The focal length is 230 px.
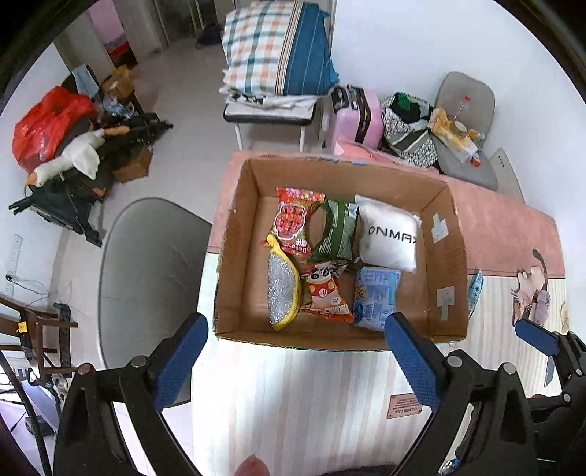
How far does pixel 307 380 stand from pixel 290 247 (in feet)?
0.724

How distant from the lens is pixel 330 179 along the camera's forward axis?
1.169 ft

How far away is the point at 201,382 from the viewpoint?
0.316m

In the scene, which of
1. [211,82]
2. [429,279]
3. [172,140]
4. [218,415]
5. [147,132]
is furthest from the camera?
[211,82]

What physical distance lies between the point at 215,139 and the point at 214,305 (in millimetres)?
1542

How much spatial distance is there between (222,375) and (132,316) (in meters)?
0.176

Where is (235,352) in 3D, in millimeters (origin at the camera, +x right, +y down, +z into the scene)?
(-95, 167, 335)

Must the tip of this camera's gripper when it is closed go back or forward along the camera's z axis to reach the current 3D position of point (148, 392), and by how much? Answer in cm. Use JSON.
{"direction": "back", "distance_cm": 7.7}

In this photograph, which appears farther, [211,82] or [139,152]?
[211,82]

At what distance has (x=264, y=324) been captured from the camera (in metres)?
0.345

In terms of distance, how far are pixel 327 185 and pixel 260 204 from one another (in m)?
0.129

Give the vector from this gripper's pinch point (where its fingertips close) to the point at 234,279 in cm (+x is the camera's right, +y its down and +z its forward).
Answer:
(-8.5, 0.7, 18.9)

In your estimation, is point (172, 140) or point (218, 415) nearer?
point (218, 415)

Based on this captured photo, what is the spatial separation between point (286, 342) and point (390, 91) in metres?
1.269

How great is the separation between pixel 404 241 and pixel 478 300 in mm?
260

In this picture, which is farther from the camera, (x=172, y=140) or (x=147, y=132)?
(x=172, y=140)

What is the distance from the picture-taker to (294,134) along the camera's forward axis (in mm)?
1426

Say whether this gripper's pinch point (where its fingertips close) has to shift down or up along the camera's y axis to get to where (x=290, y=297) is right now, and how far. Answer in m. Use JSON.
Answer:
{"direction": "down", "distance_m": 0.033}

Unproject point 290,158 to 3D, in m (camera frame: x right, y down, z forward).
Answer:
(-0.004, -0.138, 0.318)

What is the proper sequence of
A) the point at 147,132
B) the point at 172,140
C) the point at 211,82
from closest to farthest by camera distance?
the point at 147,132 < the point at 172,140 < the point at 211,82

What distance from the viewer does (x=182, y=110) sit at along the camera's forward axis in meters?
1.559

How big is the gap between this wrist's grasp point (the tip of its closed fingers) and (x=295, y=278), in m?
0.205

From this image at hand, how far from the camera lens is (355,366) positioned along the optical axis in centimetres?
33.2

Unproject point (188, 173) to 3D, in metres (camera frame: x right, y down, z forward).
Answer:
(-0.708, -0.522, 1.342)

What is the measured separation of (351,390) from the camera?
1.047ft

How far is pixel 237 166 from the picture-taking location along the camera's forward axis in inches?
17.51

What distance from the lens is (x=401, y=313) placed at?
0.106m
